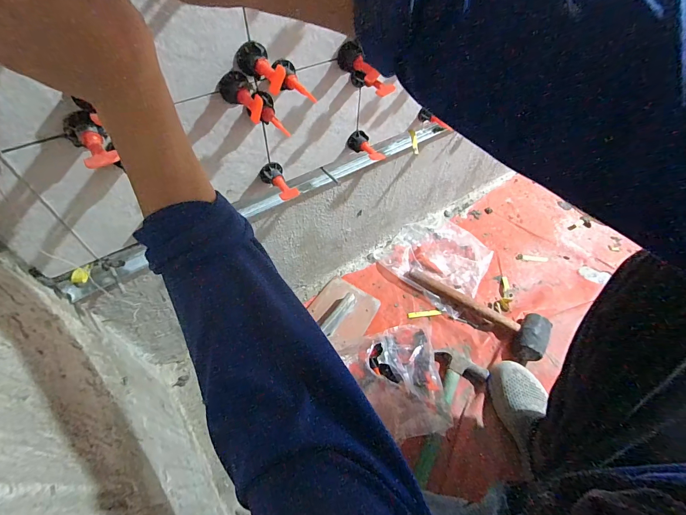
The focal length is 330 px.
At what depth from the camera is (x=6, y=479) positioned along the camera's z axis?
0.187m

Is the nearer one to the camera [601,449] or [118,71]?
[118,71]

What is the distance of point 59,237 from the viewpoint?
350 millimetres

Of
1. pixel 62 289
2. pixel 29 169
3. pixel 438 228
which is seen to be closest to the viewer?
pixel 29 169

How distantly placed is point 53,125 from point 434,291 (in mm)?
736

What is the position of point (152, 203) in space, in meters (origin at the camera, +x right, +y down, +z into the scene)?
(-0.137, -0.039, 0.239)

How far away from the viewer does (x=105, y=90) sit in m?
0.211

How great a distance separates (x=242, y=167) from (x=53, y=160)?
0.614ft

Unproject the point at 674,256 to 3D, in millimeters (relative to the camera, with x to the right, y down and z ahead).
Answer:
(281, -1, 282)

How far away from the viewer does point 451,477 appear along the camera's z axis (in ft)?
1.989

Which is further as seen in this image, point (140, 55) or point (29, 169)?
point (29, 169)

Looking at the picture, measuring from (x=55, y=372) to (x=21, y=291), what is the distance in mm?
85

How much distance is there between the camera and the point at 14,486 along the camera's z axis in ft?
0.621

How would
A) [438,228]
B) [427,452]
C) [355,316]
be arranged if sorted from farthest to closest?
[438,228] → [355,316] → [427,452]

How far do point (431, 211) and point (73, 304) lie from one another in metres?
0.803

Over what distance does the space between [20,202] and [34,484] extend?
9.59 inches

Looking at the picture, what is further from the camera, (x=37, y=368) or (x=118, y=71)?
(x=37, y=368)

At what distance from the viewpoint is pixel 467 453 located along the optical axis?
2.087ft

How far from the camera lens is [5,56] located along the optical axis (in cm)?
19.9

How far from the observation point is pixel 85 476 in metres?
0.256

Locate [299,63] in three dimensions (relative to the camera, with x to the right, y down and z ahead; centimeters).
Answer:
(-5.0, -22.2, 38.1)

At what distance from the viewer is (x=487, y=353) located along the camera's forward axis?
75.2 centimetres

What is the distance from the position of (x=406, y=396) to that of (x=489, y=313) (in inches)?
11.98
